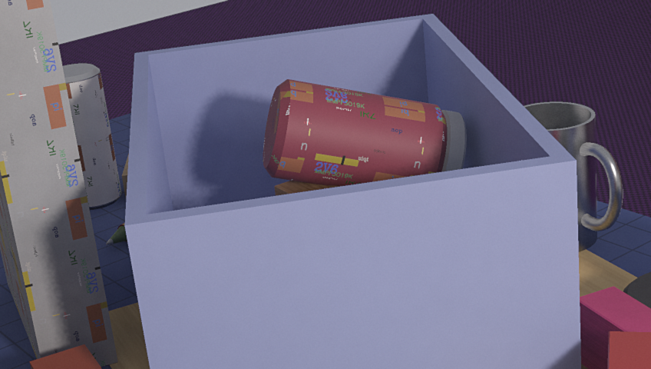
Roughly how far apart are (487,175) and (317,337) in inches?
5.44

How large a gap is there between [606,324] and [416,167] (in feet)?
0.601

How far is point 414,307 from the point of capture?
2.316 ft

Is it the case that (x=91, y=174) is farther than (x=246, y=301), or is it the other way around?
(x=91, y=174)

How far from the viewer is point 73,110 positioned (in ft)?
3.643

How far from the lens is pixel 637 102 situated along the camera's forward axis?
3.894m

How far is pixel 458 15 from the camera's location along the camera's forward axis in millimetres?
5182

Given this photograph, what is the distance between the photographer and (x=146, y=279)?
0.677 metres

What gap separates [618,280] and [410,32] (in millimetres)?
281

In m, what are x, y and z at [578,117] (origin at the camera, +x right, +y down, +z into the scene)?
(0.206, -0.055, 0.971)

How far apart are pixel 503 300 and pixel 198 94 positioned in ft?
1.330

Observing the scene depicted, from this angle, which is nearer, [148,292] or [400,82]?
[148,292]

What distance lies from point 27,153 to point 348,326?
25.3 centimetres

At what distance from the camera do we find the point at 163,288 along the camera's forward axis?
0.680 m

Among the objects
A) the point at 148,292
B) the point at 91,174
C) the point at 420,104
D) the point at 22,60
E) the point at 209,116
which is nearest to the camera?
the point at 148,292

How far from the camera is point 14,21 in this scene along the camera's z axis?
0.763 metres

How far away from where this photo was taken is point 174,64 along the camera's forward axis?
101.1 centimetres

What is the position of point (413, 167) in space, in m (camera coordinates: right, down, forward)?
(0.064, -0.013, 0.862)

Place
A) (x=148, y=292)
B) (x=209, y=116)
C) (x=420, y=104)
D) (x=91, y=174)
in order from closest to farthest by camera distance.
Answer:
(x=148, y=292)
(x=420, y=104)
(x=209, y=116)
(x=91, y=174)

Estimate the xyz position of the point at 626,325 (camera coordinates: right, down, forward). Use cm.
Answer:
(18.9, 8.8, 74.8)

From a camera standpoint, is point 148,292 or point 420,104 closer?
point 148,292

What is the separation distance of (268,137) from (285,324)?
220mm

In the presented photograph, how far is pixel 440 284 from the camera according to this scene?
0.703 meters
